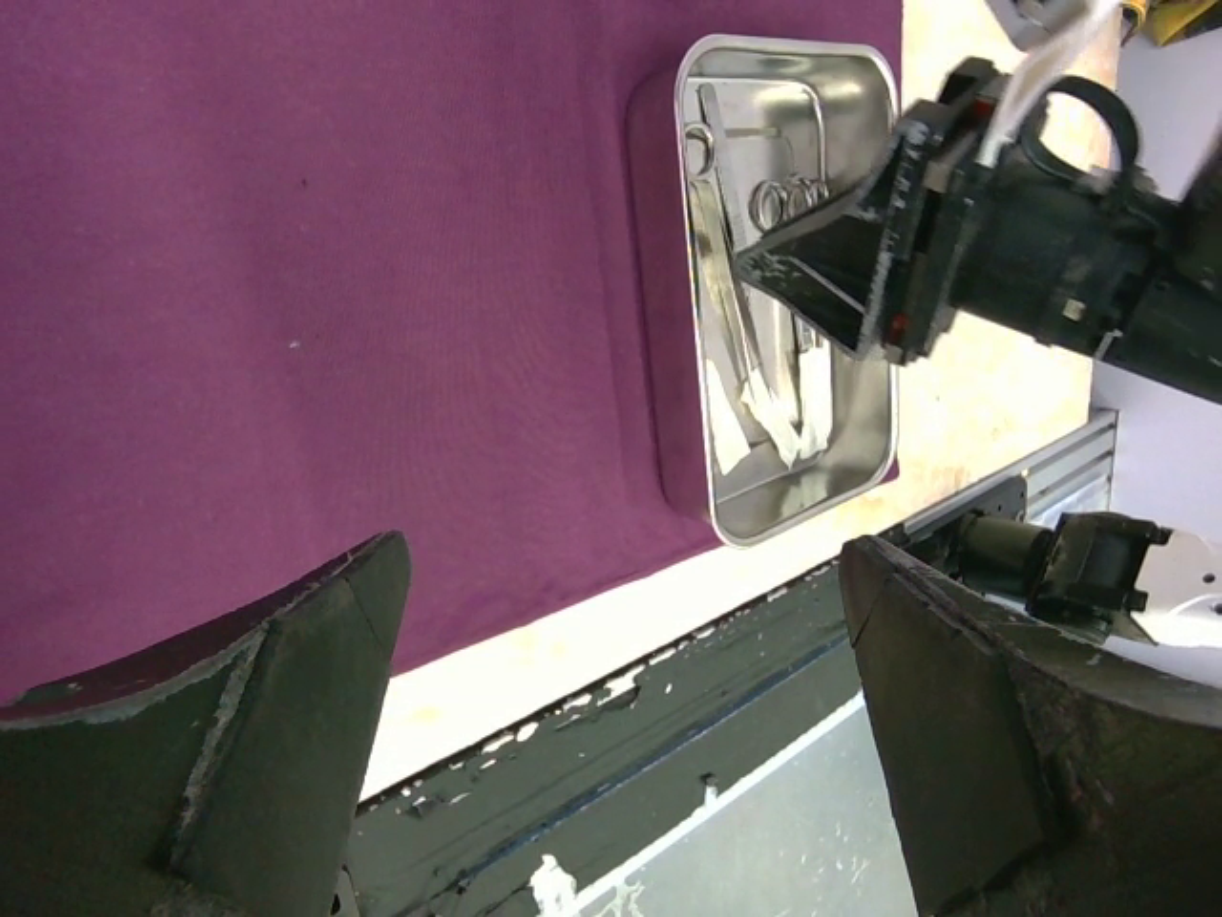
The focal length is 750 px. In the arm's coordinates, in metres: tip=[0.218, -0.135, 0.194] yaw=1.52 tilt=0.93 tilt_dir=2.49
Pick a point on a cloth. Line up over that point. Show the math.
Cloth: at (319, 300)
Spot straight below the gripper: (355, 455)
Error right in the picture ≈ -0.011 m
Error up in the picture ≈ 0.061 m
Picture right, in the arm's axes = (cos(yaw), sin(yaw)) = (cos(1.52), sin(1.52)) = (0.051, 0.999)
Picture up, in the arm's axes = (-sin(yaw), cos(yaw)) = (-0.999, 0.051)
Move = error right × picture right + error up × picture up = -0.011 × (0.051, 0.999) + 0.061 × (-0.999, 0.051) = (-0.061, -0.008) m
Goal = tip + move = (0.218, -0.135) + (-0.061, -0.008) = (0.157, -0.143) m
Distance to move = √((-0.061)² + (-0.008)²) = 0.062 m
Already lined up (within 0.02 m)? 0.062 ≥ 0.02, so no
